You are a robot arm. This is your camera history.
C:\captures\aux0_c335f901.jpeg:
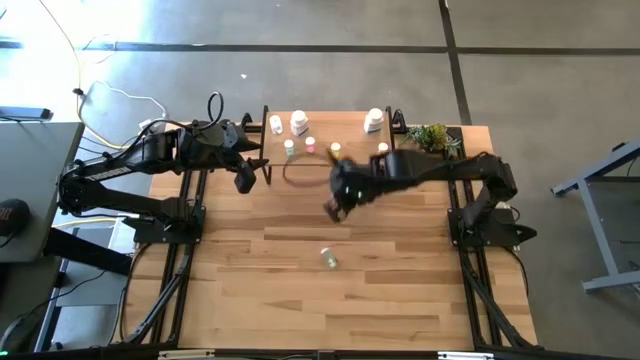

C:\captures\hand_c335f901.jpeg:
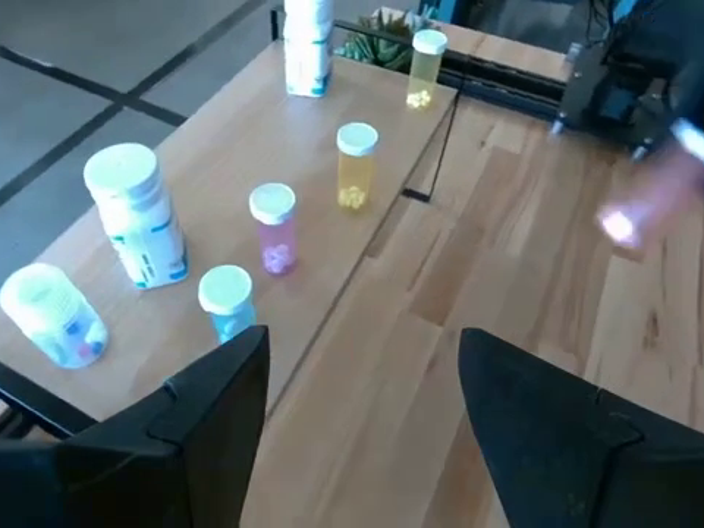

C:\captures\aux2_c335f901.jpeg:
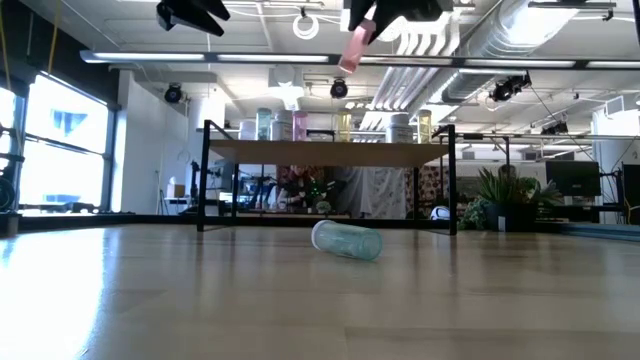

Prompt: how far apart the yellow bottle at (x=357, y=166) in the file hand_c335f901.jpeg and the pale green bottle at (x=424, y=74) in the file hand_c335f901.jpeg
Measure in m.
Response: About 0.14 m, straight-line.

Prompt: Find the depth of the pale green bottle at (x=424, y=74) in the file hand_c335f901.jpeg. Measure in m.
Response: It's roughly 0.40 m from the lens.

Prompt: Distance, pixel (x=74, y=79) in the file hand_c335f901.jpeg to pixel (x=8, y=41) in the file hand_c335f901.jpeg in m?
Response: That's roughly 0.55 m.

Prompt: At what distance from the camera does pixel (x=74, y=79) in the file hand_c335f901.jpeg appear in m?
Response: Maybe 2.13 m.

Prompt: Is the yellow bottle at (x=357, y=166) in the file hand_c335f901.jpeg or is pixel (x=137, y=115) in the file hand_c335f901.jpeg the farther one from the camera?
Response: Farther: pixel (x=137, y=115) in the file hand_c335f901.jpeg

